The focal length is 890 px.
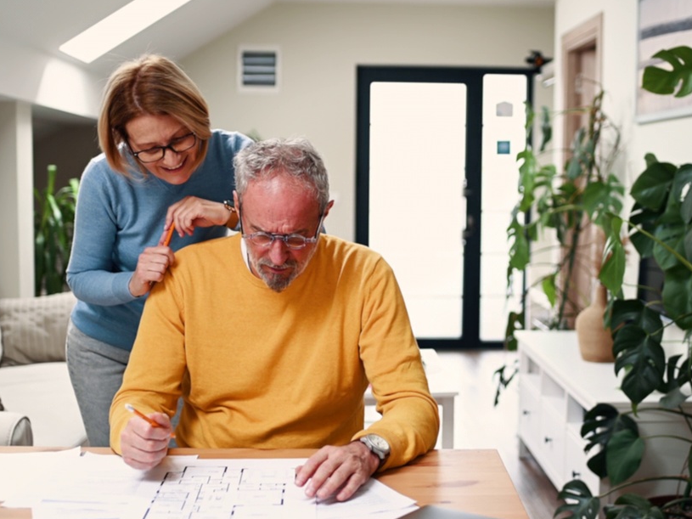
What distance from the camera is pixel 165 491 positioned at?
1.40 metres

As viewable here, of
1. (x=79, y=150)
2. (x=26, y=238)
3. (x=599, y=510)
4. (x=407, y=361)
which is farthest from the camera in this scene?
(x=79, y=150)

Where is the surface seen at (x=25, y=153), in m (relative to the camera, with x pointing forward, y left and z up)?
(4.43, 1.57, 0.52)

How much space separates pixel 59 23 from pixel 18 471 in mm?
2916

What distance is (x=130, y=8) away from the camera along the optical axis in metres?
4.85

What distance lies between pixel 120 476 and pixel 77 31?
3.22m

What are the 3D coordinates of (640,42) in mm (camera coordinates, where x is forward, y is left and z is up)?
(3965, -1329, 981)

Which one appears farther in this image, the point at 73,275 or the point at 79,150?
the point at 79,150

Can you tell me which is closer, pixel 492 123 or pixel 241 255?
pixel 241 255

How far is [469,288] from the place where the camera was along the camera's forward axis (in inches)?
261

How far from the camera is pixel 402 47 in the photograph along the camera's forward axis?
20.8ft

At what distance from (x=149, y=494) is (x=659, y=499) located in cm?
192

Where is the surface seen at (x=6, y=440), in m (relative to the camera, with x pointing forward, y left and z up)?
(2.66, 1.00, -0.53)

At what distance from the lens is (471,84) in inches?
255

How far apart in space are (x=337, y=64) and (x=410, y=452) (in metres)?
5.10

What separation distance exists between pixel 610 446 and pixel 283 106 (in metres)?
4.27

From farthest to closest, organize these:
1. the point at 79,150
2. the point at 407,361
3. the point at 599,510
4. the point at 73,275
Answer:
1. the point at 79,150
2. the point at 599,510
3. the point at 73,275
4. the point at 407,361

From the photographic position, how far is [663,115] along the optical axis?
364 cm

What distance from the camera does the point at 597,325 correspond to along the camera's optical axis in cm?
350

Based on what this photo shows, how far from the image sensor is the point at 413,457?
1569 millimetres

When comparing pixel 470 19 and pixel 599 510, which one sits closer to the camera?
pixel 599 510

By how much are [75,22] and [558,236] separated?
2539mm

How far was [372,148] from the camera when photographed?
21.5 ft
